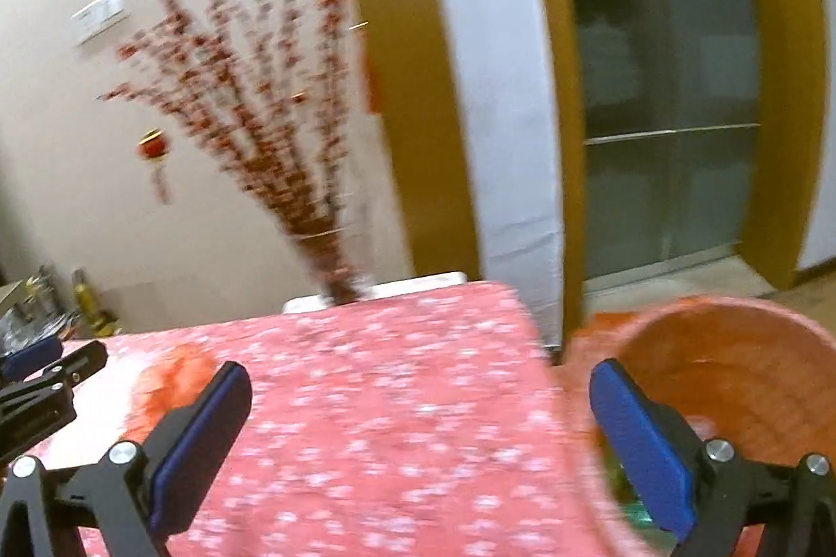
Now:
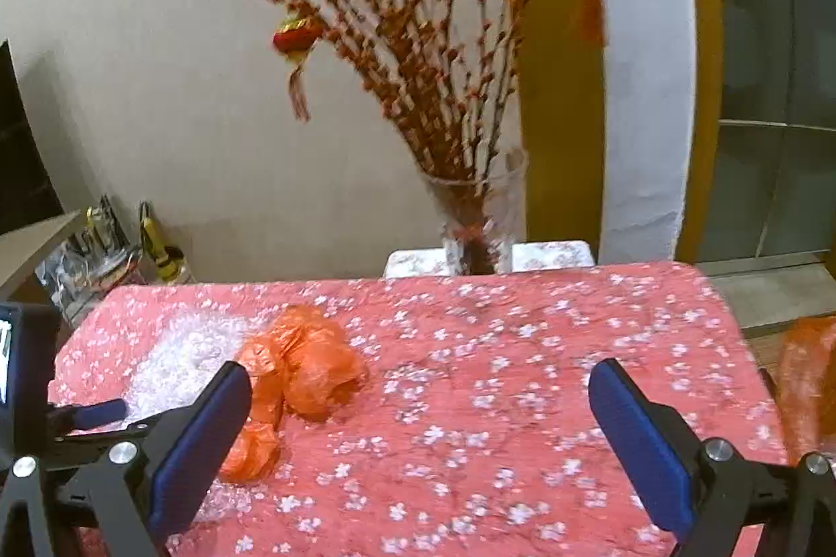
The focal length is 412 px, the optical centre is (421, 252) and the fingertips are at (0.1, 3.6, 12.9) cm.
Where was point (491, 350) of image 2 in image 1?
[314, 365]
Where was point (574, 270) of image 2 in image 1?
[392, 298]
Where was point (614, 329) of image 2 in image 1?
[414, 341]
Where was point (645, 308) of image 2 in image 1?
[446, 322]
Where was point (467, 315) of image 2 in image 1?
[302, 341]
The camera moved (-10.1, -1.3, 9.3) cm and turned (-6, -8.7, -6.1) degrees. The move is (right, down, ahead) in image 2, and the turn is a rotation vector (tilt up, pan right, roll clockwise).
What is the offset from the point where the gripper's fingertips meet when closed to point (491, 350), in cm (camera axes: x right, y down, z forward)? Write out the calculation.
Match in image 1: (314, 365)
Lens distortion: too large to triangulate
Depth by eye ≈ 28.5 cm
Right of the camera ≈ 5.0 cm
Down from the camera ≈ 7.0 cm
From the fingertips = (right, down, depth) - fingertips = (5.0, 7.0, 28.5) - (0.1, 3.6, 12.9) = (4.9, 3.4, 15.6) cm
If I closed now, would that point be between the fingertips? no
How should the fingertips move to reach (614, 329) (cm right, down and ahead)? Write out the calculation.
Match in image 1: (414, 341)
Lens distortion: too large to triangulate
Depth by eye ≈ 27.7 cm
Right of the camera ≈ 14.3 cm
Down from the camera ≈ 5.7 cm
From the fingertips = (right, down, depth) - fingertips = (14.3, 5.7, 27.7) - (0.1, 3.6, 12.9) = (14.2, 2.1, 14.8) cm
If I closed now, would that point be between the fingertips? no
